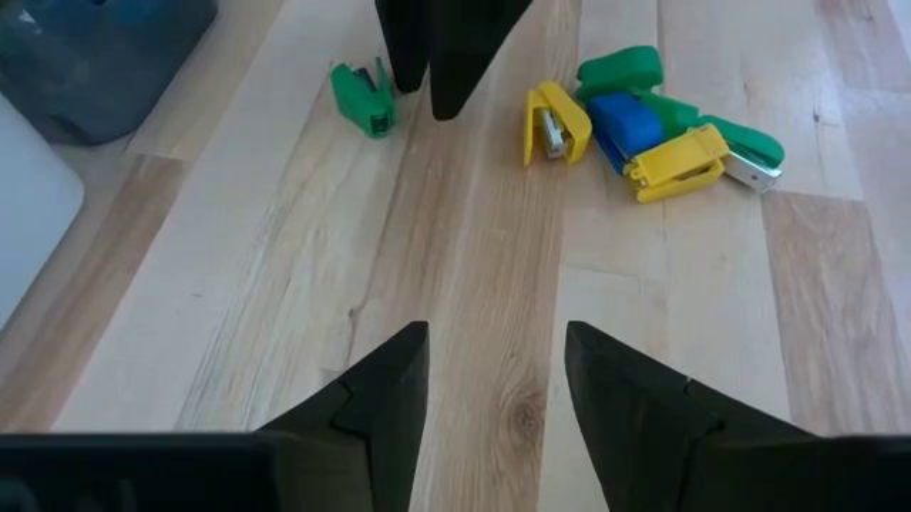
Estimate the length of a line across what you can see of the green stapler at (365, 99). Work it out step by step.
Actual span ≈ 2.9 cm
Opposite edges: (336, 104), (393, 95)
Span in the image = √((393 - 336)² + (104 - 95)²) = 58 px
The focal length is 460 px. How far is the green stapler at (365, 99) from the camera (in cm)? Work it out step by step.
Distance from the camera = focal length · actual span / span in the image = 460 · 2.9 / 58 = 23.0 cm
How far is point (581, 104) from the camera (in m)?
0.233
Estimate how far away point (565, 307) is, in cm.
18.4
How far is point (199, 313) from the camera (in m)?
0.183
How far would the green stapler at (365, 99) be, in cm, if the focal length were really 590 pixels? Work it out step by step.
Distance from the camera = focal length · actual span / span in the image = 590 · 2.9 / 58 = 29.5 cm
